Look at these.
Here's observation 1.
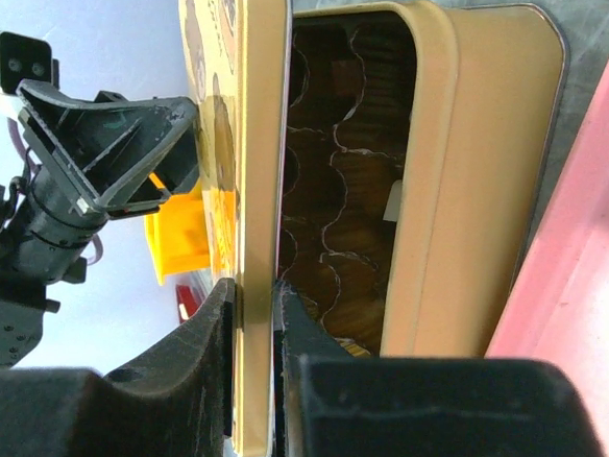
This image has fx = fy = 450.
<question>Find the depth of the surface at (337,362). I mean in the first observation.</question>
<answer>34 mm</answer>
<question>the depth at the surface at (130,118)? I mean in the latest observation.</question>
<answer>270 mm</answer>
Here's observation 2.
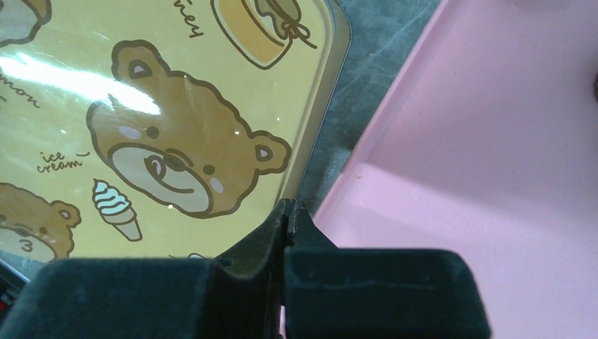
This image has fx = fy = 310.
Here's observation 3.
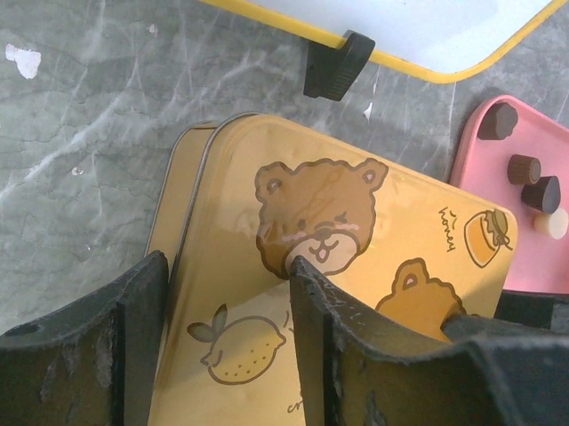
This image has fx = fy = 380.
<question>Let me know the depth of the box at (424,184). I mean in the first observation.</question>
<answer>142 mm</answer>
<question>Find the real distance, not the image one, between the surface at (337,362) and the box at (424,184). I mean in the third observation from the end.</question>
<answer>115 mm</answer>
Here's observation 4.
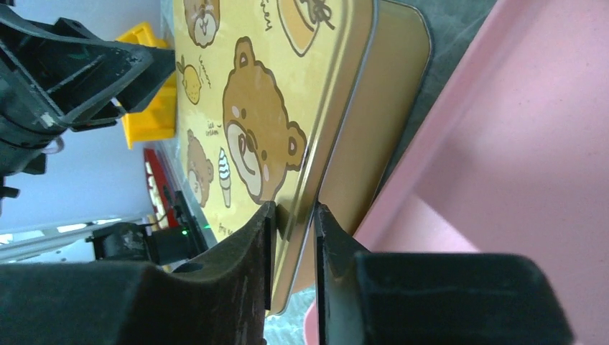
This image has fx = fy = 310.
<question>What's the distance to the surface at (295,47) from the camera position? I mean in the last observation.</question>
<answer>124 mm</answer>
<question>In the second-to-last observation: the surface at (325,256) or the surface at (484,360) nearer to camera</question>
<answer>The surface at (484,360)</answer>
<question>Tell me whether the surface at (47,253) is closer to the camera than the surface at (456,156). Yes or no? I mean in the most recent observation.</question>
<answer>No</answer>
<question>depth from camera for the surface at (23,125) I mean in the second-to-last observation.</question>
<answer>142 mm</answer>
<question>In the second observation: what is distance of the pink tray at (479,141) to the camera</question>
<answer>158 mm</answer>
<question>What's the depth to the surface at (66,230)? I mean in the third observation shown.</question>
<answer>157 mm</answer>
